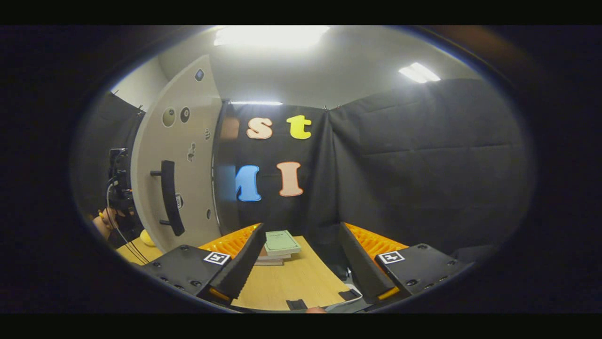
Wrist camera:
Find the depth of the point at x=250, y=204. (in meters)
Approx. 0.958 meters
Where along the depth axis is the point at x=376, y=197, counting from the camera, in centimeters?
Approx. 77.2 centimeters
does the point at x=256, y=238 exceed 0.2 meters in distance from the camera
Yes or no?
No
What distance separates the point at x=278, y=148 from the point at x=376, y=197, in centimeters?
Approx. 70.2 centimeters
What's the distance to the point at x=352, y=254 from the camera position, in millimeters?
Approx. 109 millimeters
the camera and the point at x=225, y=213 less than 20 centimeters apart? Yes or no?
No
